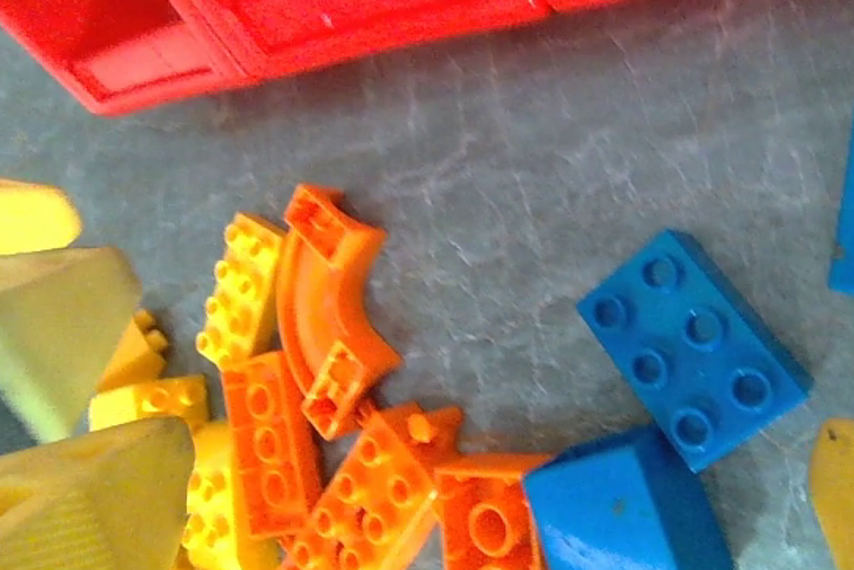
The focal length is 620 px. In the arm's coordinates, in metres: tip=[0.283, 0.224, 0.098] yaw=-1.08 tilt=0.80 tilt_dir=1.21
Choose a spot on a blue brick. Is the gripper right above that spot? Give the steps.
Blue brick: at (628, 523)
Going straight down, the gripper lands at: (652, 392)
Gap right in the image ≈ -0.003 m
Gap up in the image ≈ -0.028 m
Image right, in the arm's axes = (cos(yaw), sin(yaw)) = (cos(-1.08), sin(-1.08)) = (0.471, -0.882)
Image up, in the arm's axes = (-sin(yaw), cos(yaw)) = (0.882, 0.471)
Move = gap right * image right + gap up * image up = -0.003 * (0.471, -0.882) + (-0.028) * (0.882, 0.471) = (-0.026, -0.011) m
Goal = tip + move = (0.283, 0.224) + (-0.026, -0.011) = (0.257, 0.213) m
Distance to move = sqrt((-0.026)^2 + (-0.011)^2) = 0.028 m
Lined up (within 0.02 m)? 0.028 >= 0.02, so no
